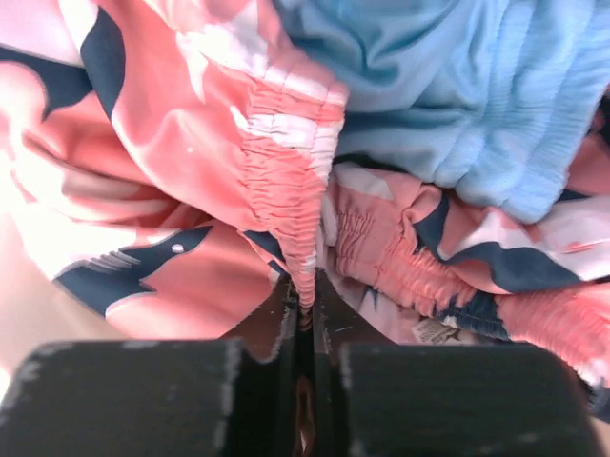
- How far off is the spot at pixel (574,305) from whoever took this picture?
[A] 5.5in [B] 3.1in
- A
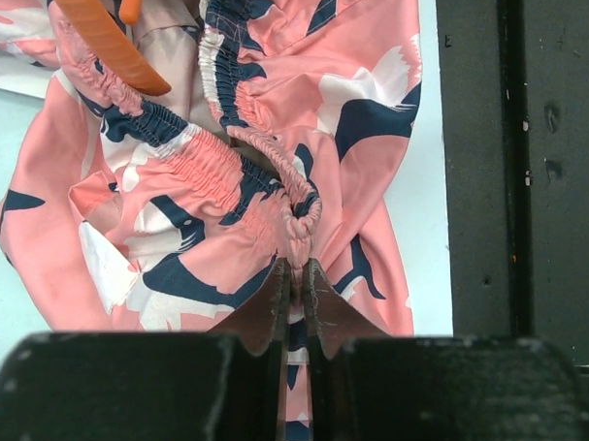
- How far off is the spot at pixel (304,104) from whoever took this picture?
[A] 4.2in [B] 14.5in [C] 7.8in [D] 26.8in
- C
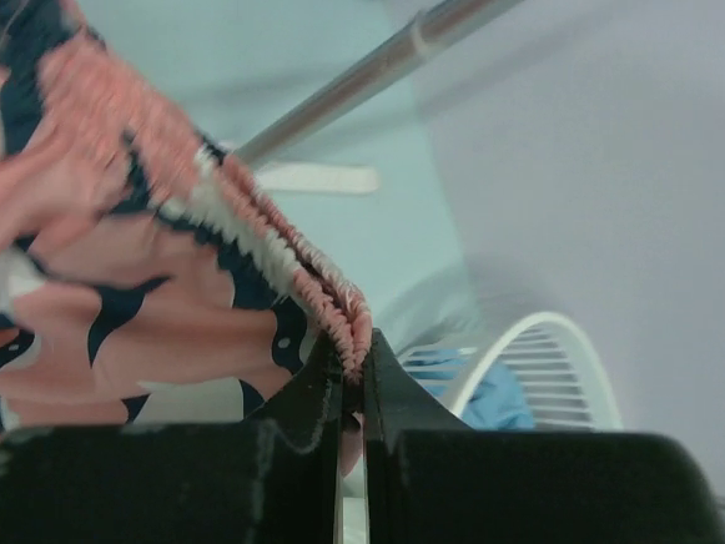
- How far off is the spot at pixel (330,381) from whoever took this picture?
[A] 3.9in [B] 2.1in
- A
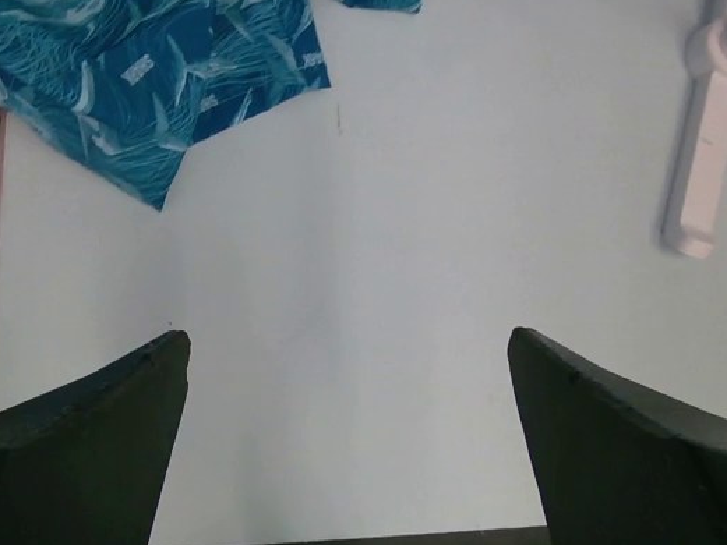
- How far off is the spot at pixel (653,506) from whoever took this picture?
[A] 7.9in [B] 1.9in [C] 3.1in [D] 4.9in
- C
